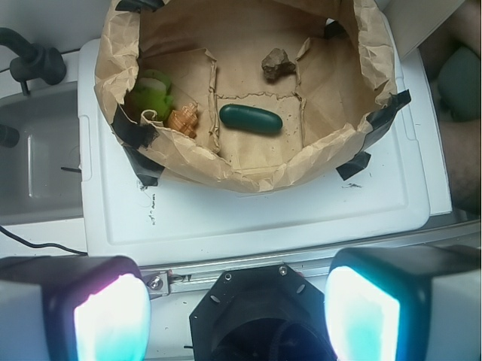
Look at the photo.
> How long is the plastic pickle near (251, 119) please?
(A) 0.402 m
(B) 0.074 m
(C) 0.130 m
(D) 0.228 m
(B) 0.074 m
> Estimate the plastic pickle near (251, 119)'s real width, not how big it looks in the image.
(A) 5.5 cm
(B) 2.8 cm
(B) 2.8 cm
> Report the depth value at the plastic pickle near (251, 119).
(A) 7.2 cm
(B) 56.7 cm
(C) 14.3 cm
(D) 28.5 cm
(D) 28.5 cm
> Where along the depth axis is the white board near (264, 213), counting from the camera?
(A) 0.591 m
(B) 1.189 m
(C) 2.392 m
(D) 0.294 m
(D) 0.294 m
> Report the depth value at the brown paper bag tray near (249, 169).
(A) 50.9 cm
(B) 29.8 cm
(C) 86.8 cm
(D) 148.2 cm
(B) 29.8 cm
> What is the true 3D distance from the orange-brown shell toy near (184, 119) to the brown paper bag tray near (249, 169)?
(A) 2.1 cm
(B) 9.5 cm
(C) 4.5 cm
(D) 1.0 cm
(B) 9.5 cm
